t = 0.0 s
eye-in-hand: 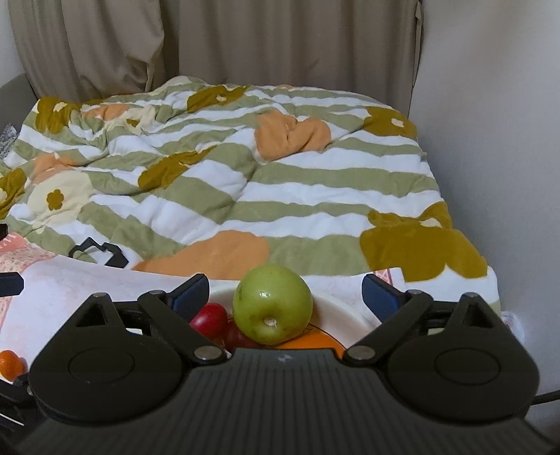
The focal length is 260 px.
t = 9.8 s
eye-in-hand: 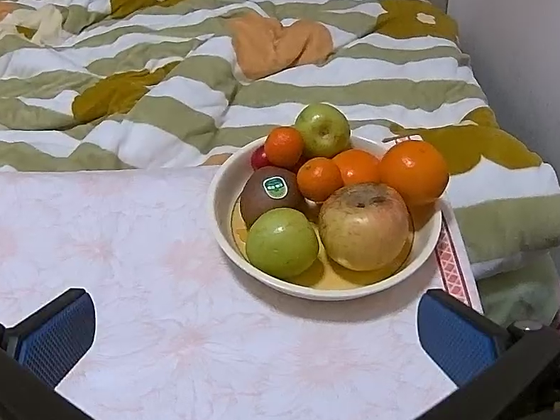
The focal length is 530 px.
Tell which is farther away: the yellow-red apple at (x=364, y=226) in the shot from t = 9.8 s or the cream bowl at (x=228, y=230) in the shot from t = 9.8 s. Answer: the cream bowl
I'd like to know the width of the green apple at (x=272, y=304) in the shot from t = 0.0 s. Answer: roughly 5.2 cm
